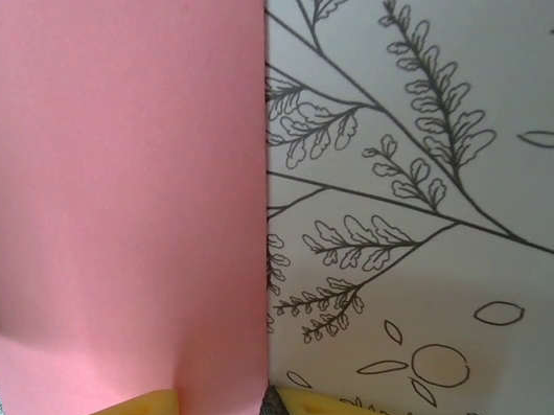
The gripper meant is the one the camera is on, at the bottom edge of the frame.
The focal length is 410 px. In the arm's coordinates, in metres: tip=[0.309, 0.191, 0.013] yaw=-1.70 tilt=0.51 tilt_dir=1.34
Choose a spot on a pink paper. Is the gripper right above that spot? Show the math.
Pink paper: pixel (95, 125)
Going straight down, the gripper lands at: (230, 402)
Offset right in the image ≈ -0.031 m
Offset up in the image ≈ 0.061 m
Image right, in the arm's axes = (cos(yaw), sin(yaw)) = (cos(-1.70), sin(-1.70)) = (-0.129, -0.992)
Image up, in the arm's axes = (-sin(yaw), cos(yaw)) = (0.992, -0.129)
Move = offset right × image right + offset up × image up = -0.031 × (-0.129, -0.992) + 0.061 × (0.992, -0.129) = (0.065, 0.023) m
Goal = tip + move = (0.309, 0.191) + (0.065, 0.023) = (0.374, 0.214) m
Length of the move = √(0.065² + 0.023²) = 0.069 m
Lined up (within 0.02 m)? 0.069 ≥ 0.02, so no
